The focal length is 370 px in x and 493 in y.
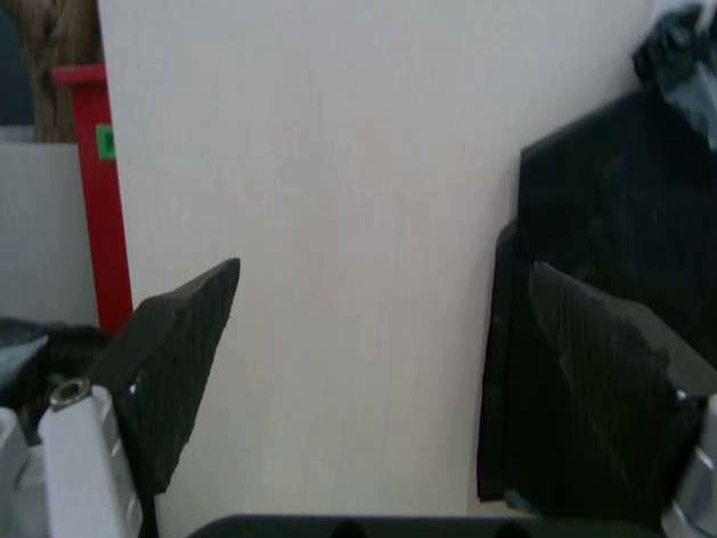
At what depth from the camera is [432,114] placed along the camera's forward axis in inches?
16.07

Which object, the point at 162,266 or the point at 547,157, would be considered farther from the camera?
the point at 162,266

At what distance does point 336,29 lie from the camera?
1.295ft

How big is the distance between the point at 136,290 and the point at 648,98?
592mm

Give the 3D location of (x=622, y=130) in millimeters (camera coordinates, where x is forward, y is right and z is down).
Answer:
(363, 258, -101)

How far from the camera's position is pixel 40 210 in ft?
2.036

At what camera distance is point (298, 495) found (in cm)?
53.0

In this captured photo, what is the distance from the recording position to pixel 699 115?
1.098ft

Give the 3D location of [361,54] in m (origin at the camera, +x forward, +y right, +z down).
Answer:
(0.399, 0.004, -0.173)

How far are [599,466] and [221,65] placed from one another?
1.797ft

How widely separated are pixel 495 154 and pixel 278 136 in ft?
0.800

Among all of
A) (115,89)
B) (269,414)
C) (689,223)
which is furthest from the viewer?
(269,414)

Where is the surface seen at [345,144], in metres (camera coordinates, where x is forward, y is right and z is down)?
(0.421, -0.014, -0.106)

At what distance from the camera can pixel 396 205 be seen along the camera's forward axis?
1.416 feet

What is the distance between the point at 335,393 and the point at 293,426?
0.072 meters

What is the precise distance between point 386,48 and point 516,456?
385 millimetres

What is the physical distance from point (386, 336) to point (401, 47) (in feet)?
0.826

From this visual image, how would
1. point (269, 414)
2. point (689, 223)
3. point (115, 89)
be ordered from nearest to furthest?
point (689, 223), point (115, 89), point (269, 414)

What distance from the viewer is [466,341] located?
0.461 m

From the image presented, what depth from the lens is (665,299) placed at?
368 millimetres

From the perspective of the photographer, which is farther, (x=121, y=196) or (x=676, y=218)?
(x=121, y=196)

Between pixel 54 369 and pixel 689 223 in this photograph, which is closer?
pixel 689 223

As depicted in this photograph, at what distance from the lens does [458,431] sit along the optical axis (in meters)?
0.488
